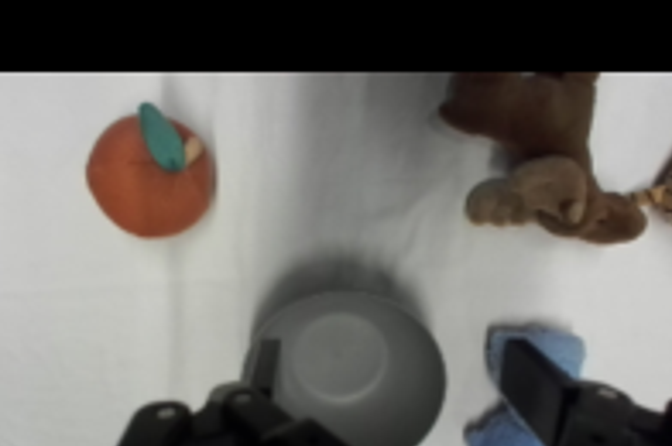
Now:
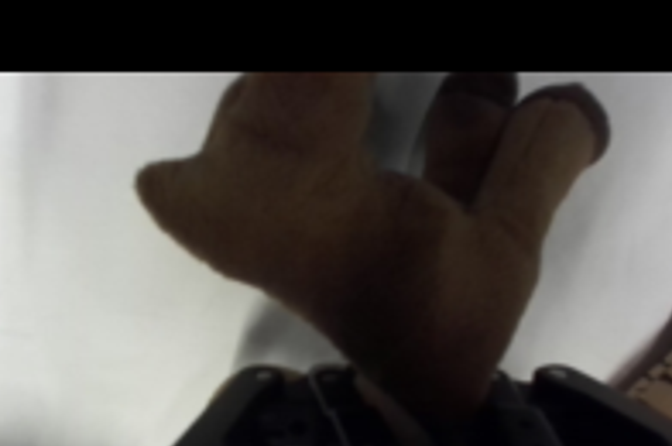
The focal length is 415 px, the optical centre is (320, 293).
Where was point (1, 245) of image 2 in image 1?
[319, 159]
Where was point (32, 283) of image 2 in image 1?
[335, 176]
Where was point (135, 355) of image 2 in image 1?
[390, 205]
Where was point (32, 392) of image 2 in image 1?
[338, 238]
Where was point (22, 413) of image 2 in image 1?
[333, 251]
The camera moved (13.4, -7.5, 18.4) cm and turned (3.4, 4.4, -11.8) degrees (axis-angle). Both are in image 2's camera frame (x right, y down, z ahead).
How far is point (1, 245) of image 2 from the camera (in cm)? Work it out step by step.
Same point in image 1: (319, 159)
Lens distortion: small
With the camera's turn undone = (319, 159) rotated by (-3.4, -4.4, 11.8) degrees = (312, 185)
Parallax in x = 312 - 1 = 311 px
Pixels from centre = 312 - 320 = -8 px
Depth = (focal length * move right - pixels from centre * move ahead) / parallax = (415 * 13.4 - (-8) * 18.4) / 311 = (5561 - (-147.2)) / 311 = 5708.2 / 311 = 18.4 cm
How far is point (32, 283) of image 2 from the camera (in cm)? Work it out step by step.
Same point in image 1: (335, 176)
Lens distortion: small
With the camera's turn undone = (335, 176) rotated by (-3.4, -4.4, 11.8) degrees = (324, 204)
Parallax in x = 324 - 32 = 292 px
Pixels from centre = 324 - 320 = 4 px
Depth = (focal length * move right - pixels from centre * move ahead) / parallax = (415 * 13.4 - 4 * 18.4) / 292 = (5561 - 73.6) / 292 = 5487.4 / 292 = 18.8 cm
